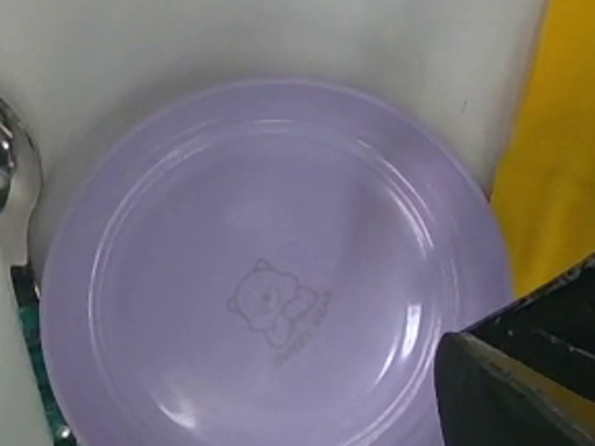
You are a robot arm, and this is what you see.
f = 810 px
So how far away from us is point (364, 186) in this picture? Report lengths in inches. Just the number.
14.4
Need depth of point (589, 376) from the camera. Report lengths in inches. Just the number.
9.8
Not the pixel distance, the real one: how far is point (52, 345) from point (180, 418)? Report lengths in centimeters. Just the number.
6.8
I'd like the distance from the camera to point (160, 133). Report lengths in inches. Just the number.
13.6
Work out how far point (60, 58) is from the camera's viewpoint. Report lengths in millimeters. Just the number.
347
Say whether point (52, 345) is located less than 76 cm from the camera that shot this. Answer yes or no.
Yes
